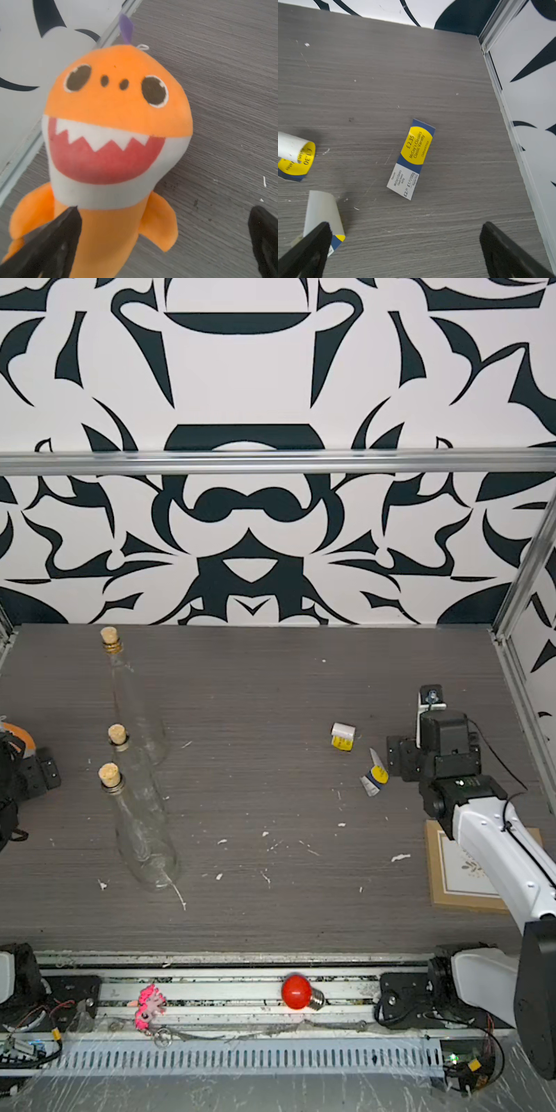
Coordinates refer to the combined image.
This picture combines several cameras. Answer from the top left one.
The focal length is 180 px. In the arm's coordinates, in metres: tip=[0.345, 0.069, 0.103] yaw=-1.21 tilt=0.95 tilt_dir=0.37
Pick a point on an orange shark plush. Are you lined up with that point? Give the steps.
Orange shark plush: at (117, 119)
Where the gripper would land if it went straight down: (162, 217)
Error right in the image: about -0.028 m
Error up in the image: about 0.050 m
Image right, in the arm's axes = (cos(yaw), sin(yaw)) = (cos(-1.21), sin(-1.21)) = (0.353, -0.936)
Image up, in the arm's axes = (-sin(yaw), cos(yaw)) = (0.936, 0.353)
Move = error right * image right + error up * image up = -0.028 * (0.353, -0.936) + 0.050 * (0.936, 0.353) = (0.037, 0.044) m
Goal = tip + move = (0.345, 0.069) + (0.037, 0.044) = (0.382, 0.113) m
Distance to move = sqrt(0.037^2 + 0.044^2) = 0.057 m
Lined up (within 0.02 m)? 0.057 >= 0.02, so no
